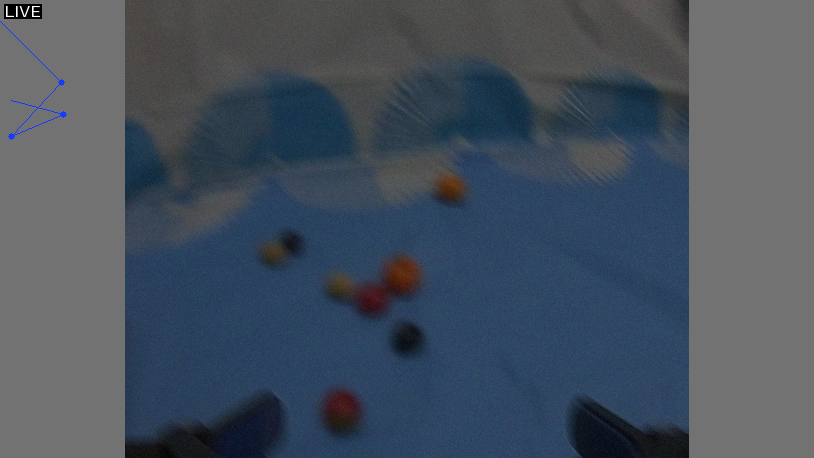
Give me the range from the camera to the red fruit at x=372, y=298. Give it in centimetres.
40.9
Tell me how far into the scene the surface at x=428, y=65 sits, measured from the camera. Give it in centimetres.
65.9
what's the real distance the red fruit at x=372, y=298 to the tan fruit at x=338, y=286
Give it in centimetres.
4.1
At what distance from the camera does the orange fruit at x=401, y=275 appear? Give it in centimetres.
42.9
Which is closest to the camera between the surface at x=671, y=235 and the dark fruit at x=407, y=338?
dark fruit at x=407, y=338
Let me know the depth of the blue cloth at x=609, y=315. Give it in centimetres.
38.3
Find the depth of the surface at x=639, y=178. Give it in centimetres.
61.6
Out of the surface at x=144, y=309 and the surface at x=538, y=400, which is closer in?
surface at x=538, y=400
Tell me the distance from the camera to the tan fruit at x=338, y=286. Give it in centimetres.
43.0
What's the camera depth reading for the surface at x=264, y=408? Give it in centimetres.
11.1
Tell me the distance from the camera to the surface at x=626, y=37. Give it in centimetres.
68.3
